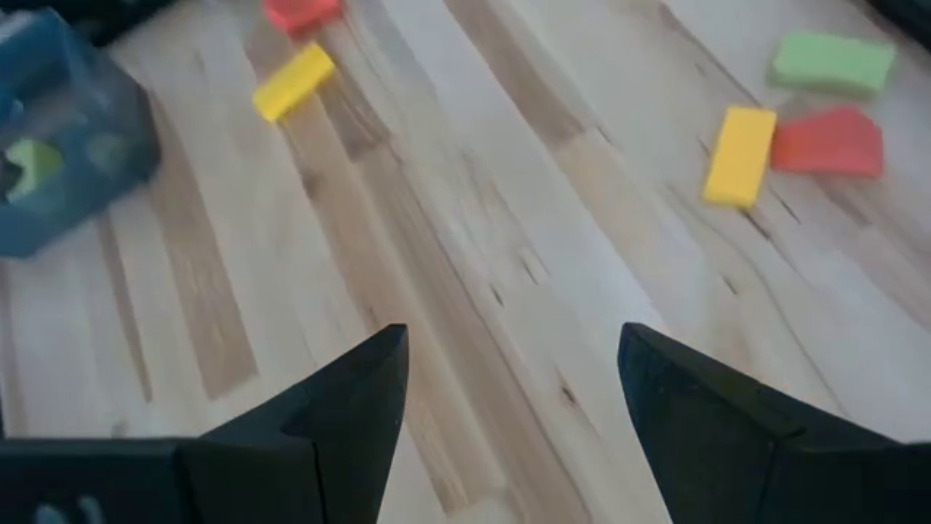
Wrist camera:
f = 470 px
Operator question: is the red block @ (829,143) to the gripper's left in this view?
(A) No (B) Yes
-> (A) No
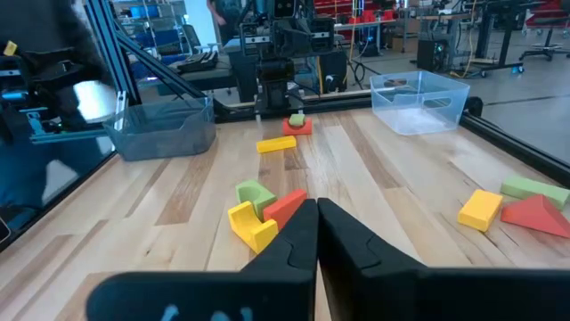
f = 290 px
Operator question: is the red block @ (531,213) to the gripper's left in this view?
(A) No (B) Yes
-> (A) No
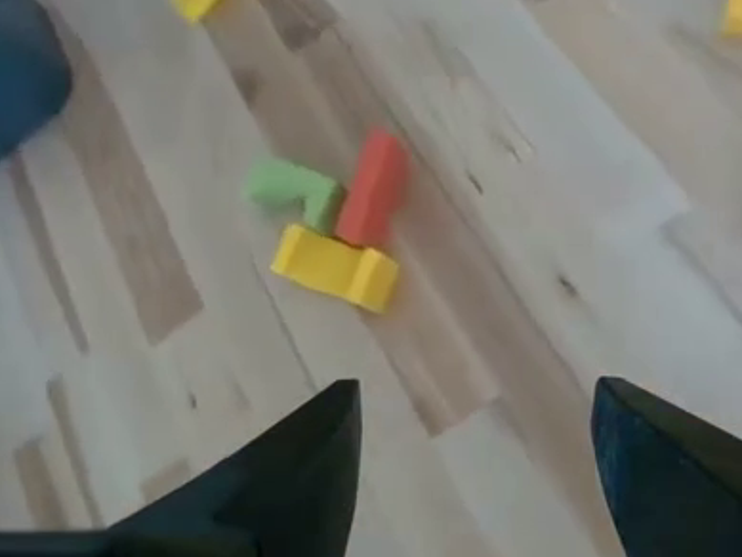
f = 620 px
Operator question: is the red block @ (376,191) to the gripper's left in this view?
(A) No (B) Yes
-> (B) Yes
